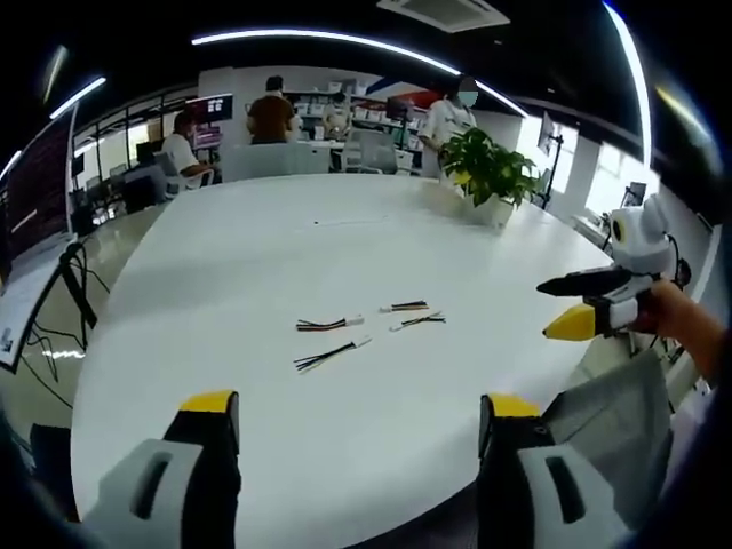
Pixel [227, 241] vs the dark lead near [329, 356]: is the first one nearer the camera? Answer yes or no.
=> No.
The large round white table near [287, 263] vs the green potted plant near [490, 172]: is the first one nearer the camera? Answer yes or no.
=> Yes.
Pixel [329, 392] vs pixel [336, 476]: is the first one nearer the camera? Answer yes or no.
=> No.
Pixel [498, 253] vs pixel [289, 149]: is the first one nearer the camera? Answer yes or no.
=> Yes.
Pixel [400, 170] vs pixel [339, 448]: is the first one nearer the camera? Answer yes or no.
=> No.
